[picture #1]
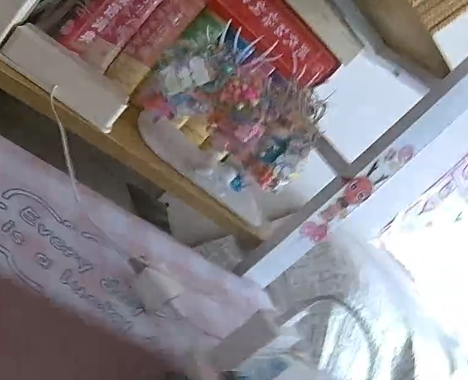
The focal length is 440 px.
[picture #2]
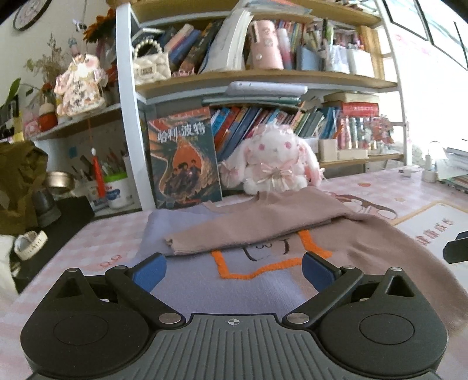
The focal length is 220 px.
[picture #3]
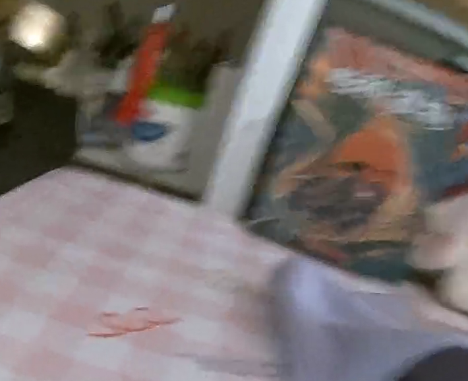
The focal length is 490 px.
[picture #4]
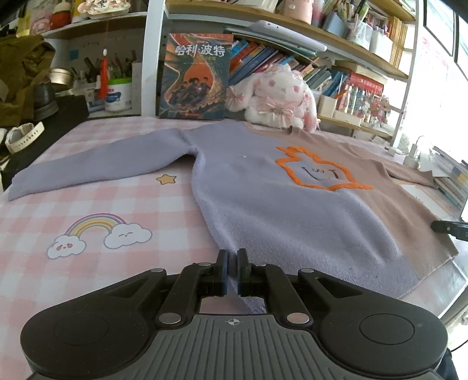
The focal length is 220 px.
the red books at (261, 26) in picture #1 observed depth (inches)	17.2
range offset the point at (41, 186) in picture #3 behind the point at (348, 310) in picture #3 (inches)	3.8
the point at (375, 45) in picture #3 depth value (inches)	19.1
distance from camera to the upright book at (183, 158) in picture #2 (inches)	19.8
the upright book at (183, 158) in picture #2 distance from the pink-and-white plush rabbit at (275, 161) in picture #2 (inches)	8.5
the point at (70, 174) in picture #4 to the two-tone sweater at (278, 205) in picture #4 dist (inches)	11.0
